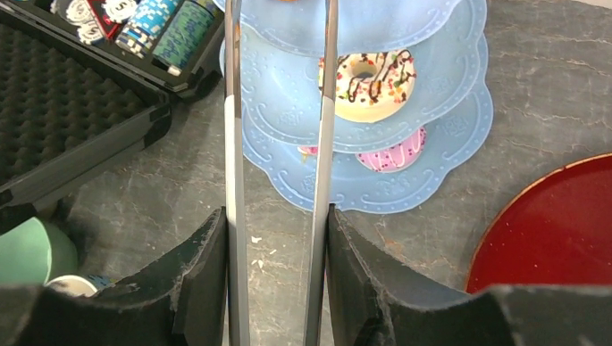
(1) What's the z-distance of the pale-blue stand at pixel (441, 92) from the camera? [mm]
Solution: Close to 276 mm.
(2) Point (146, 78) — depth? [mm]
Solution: Depth: 406 mm.
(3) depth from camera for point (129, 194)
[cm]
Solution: That's 43.7 cm.
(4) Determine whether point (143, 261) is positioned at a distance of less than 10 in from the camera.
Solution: Nope
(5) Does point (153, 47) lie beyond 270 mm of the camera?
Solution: Yep
